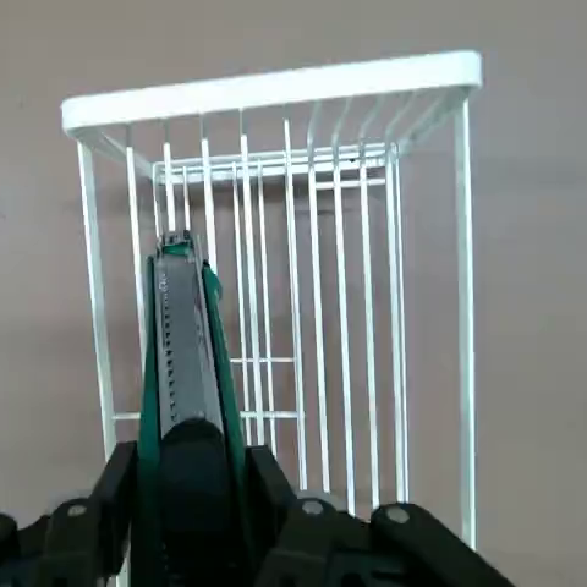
Prompt: what move, relative to the hand itself, reaches the knife at x=181, y=349
1) left: 5 millimeters, up: 38 millimeters, forward: 0 millimeters
2) left: 5 millimeters, down: 38 millimeters, forward: 0 millimeters
Response: 1

Prompt: Fingertips to the rack at x=371, y=307: how far?
1) 118 millimeters
2) 248 millimeters
3) 27 millimeters
4) 56 millimeters
Response: 2

